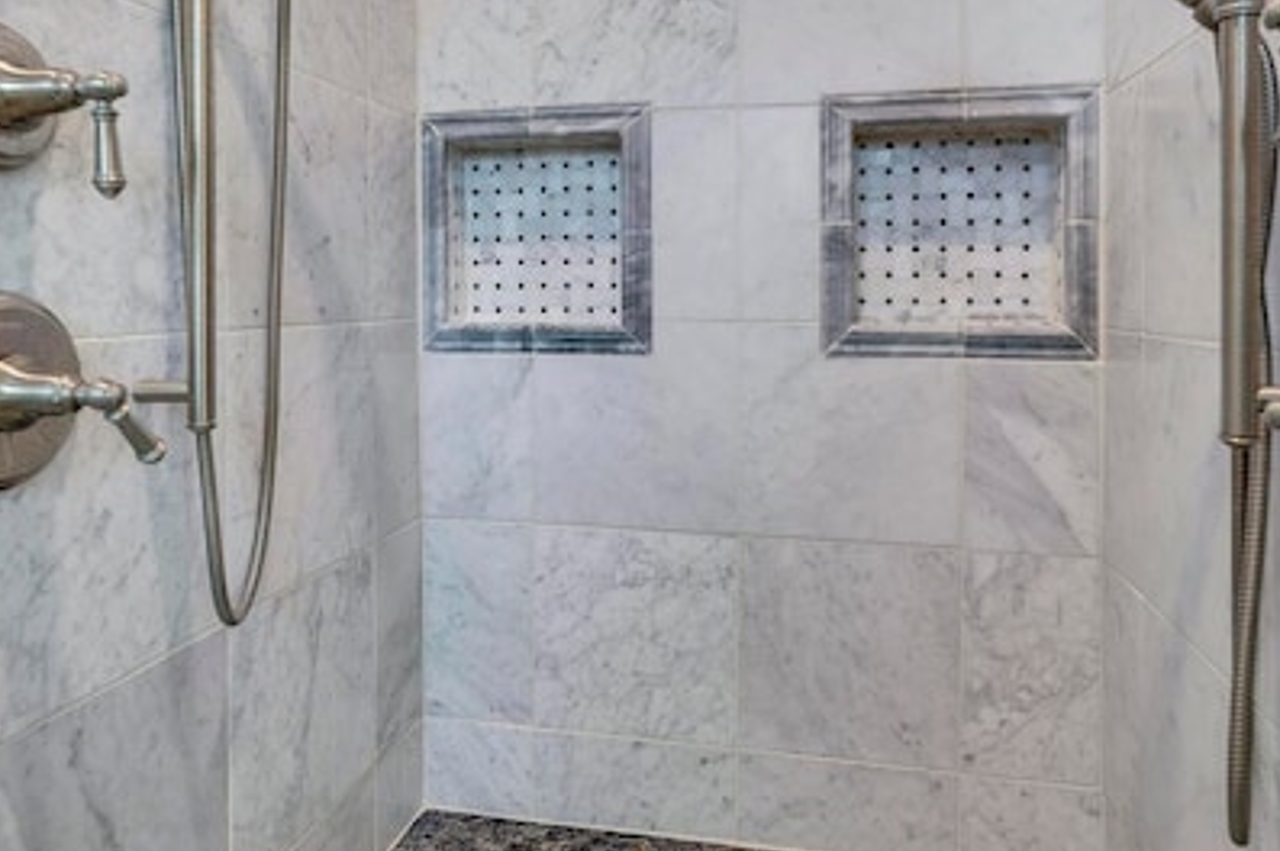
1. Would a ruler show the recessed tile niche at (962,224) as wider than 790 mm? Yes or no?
No.
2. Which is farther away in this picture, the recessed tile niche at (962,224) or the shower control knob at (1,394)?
The recessed tile niche.
